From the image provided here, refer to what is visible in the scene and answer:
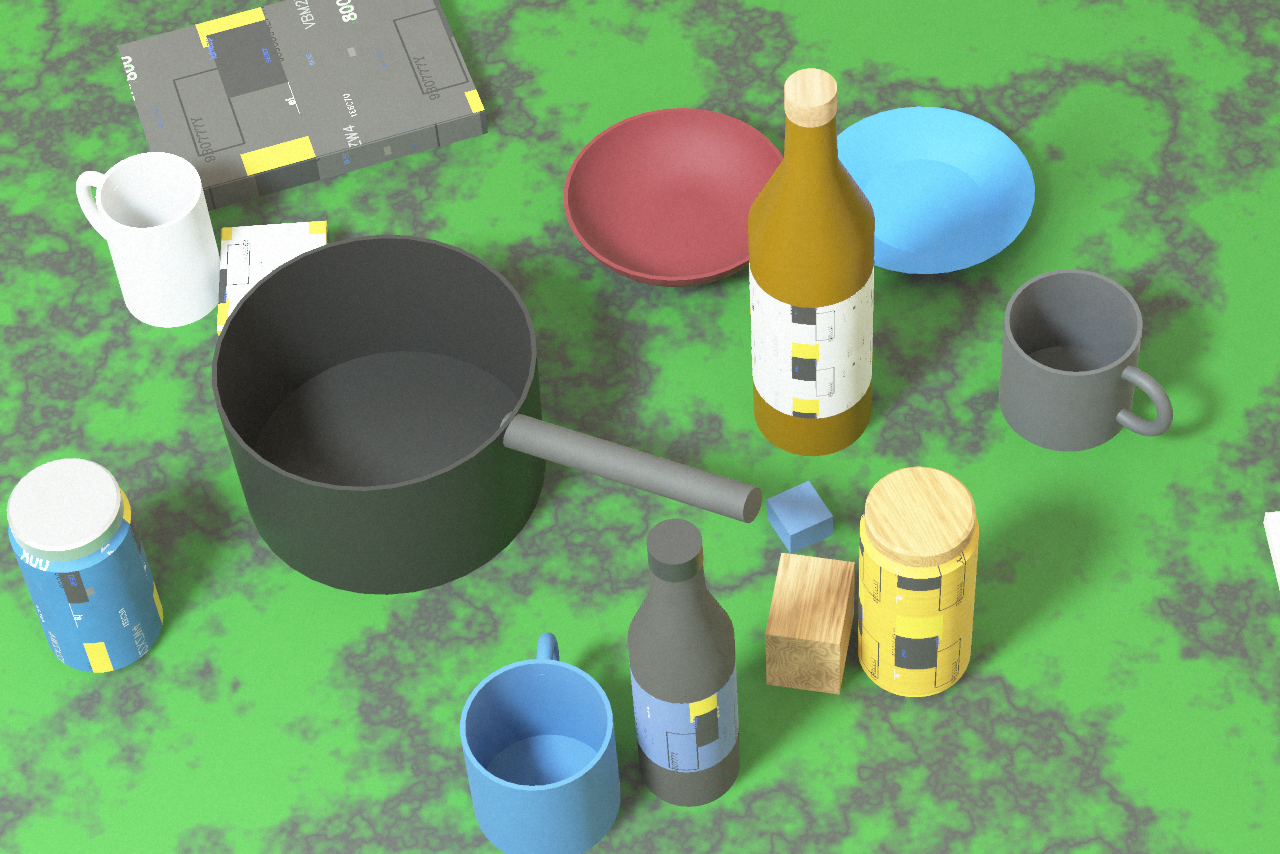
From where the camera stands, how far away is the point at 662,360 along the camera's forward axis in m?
1.982

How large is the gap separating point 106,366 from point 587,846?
494 millimetres

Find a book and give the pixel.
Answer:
[302, 92]

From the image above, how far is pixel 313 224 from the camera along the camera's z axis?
203.1cm

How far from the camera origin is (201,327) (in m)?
2.019

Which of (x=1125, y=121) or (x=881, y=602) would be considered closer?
(x=881, y=602)

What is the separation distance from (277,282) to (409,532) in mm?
192

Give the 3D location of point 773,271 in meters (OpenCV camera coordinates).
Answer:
(0.080, -0.093, 1.796)

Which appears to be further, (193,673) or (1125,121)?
(1125,121)

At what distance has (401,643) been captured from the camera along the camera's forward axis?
1859 millimetres

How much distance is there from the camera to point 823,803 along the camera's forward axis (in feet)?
5.827

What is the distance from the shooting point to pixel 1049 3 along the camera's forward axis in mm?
2162

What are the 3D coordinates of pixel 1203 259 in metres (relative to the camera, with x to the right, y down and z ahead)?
(0.376, -0.112, 2.012)

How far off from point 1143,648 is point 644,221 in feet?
1.522

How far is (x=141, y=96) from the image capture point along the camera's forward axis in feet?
6.950

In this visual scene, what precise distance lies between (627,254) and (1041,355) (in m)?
0.287

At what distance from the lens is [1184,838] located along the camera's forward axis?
1751 mm

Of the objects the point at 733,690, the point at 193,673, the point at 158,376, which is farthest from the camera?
the point at 158,376
